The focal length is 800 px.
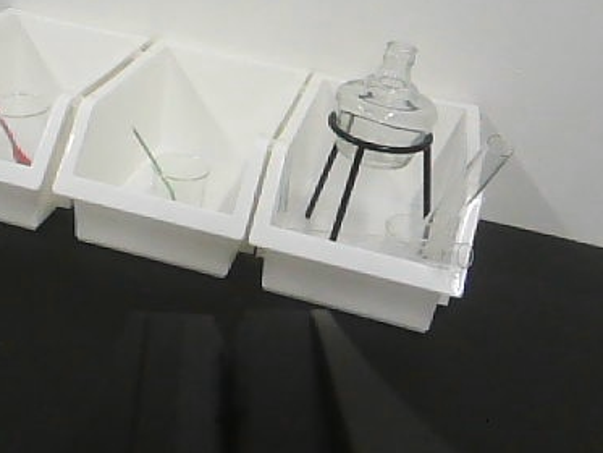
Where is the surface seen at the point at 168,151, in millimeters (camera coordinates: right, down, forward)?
(-131, -74, 779)

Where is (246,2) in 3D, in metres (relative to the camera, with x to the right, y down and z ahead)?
(-0.050, -0.208, 0.726)

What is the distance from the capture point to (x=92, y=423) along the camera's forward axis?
8.7 cm

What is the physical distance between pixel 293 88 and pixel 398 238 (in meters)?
0.17

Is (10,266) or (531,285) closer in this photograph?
(10,266)

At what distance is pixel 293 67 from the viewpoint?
2.469 ft

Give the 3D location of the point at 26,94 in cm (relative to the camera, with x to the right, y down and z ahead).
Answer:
(-26.9, -12.9, 75.7)

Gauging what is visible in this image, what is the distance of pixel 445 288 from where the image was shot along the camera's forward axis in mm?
562

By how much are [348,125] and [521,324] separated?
0.20 meters

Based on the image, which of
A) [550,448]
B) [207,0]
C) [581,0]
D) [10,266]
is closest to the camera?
[550,448]

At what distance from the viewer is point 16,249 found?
1.998 ft

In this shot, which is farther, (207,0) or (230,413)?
(207,0)

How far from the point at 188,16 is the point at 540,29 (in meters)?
0.32

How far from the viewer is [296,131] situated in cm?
62.6

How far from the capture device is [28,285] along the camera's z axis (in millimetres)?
574

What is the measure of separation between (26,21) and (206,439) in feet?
2.49

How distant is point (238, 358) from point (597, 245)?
73.4 centimetres

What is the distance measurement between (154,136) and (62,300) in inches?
9.41

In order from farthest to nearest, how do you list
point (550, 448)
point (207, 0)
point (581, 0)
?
point (207, 0)
point (581, 0)
point (550, 448)

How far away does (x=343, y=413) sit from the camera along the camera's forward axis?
9.0 centimetres

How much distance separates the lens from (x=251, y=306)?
0.60m

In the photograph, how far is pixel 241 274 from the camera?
634 mm
